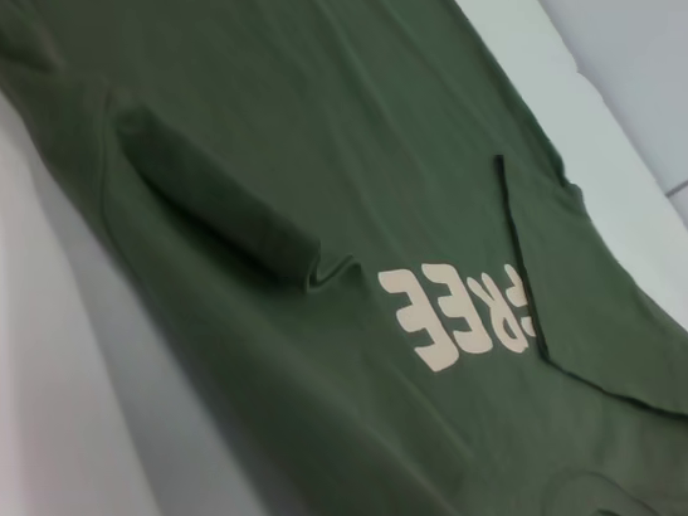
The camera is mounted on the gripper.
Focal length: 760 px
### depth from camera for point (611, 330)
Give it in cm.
It's roughly 51.6 cm from the lens.

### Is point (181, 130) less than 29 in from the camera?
yes

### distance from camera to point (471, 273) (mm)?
429 mm or so.

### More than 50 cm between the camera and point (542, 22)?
yes

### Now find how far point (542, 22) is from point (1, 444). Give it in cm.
About 86.0 cm, straight-line.

